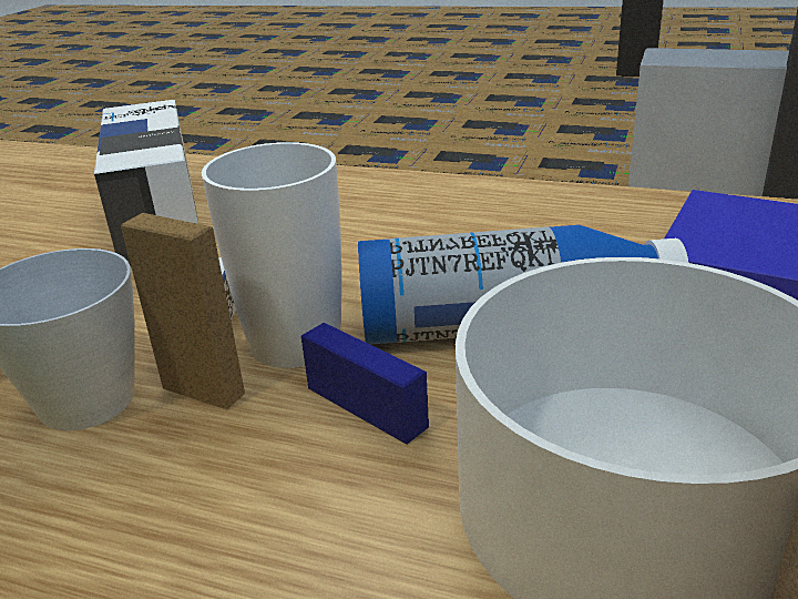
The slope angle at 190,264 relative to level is 89 degrees.
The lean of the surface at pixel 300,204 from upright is 1 degree.
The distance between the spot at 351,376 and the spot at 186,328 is 7.3 cm.
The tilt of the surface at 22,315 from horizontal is 79 degrees.
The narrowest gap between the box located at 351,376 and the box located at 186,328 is 2.8 cm.
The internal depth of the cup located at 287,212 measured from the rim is 8.9 cm.
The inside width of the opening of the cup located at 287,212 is 5.5 cm.
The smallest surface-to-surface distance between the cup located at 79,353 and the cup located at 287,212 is 3.8 cm.
